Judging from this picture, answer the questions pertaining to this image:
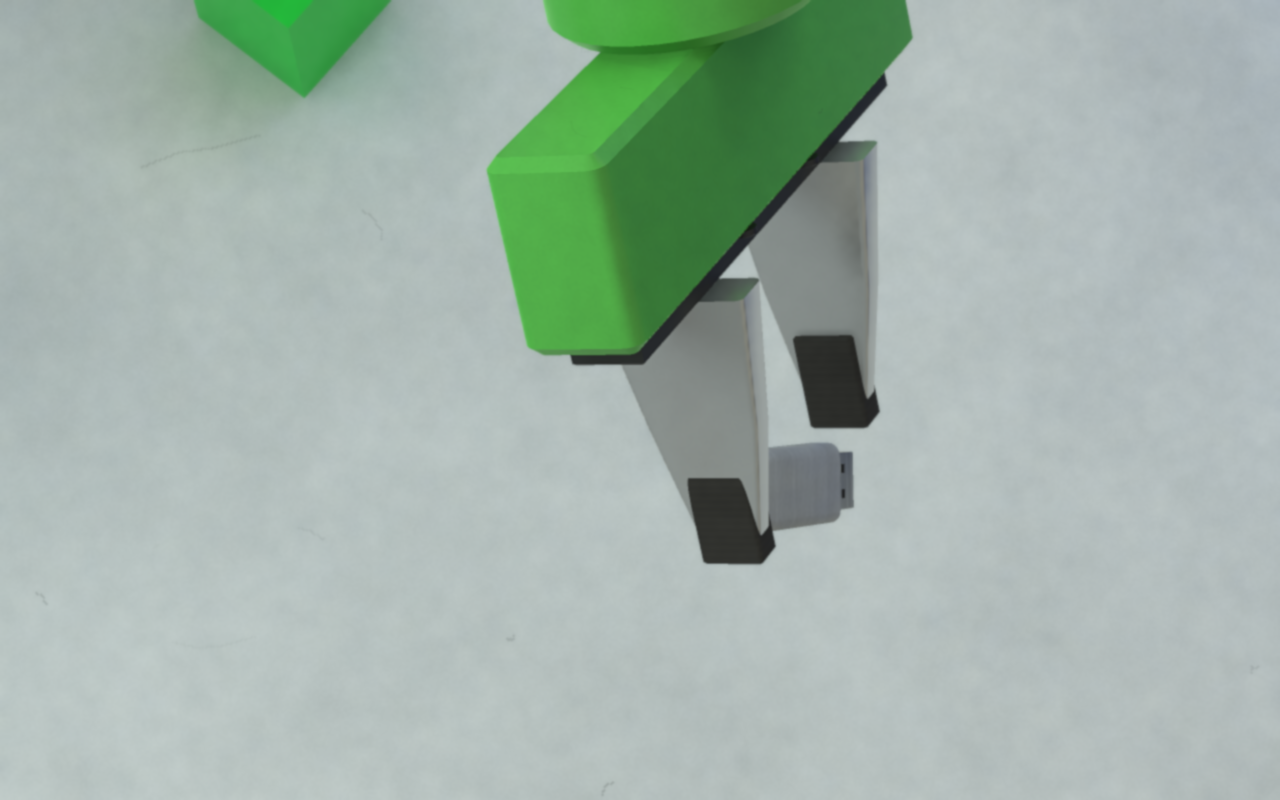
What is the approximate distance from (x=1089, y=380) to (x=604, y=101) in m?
0.410

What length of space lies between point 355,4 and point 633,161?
426 mm

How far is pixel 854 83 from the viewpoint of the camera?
100.1 cm

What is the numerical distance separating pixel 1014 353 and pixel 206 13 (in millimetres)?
240

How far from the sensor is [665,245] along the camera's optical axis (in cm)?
91.9

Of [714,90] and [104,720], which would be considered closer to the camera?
[714,90]

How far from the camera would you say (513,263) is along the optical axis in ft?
2.990

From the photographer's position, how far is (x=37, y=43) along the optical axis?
1.343m

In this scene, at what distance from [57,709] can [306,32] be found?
7.56 inches

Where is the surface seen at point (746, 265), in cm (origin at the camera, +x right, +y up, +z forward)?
(2.9, 3.6, 131.9)

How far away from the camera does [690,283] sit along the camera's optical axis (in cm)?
92.9

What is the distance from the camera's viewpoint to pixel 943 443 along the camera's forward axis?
4.272 ft

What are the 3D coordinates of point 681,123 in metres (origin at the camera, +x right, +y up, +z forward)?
(0.008, 0.053, 0.926)

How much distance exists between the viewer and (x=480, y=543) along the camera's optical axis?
1296mm

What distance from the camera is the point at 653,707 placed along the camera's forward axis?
128.1cm

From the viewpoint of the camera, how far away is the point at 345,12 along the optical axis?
1.319 m

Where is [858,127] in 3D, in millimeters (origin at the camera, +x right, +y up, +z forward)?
(60, 74, 1331)

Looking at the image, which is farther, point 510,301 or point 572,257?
point 510,301

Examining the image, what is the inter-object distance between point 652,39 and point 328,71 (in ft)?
1.360
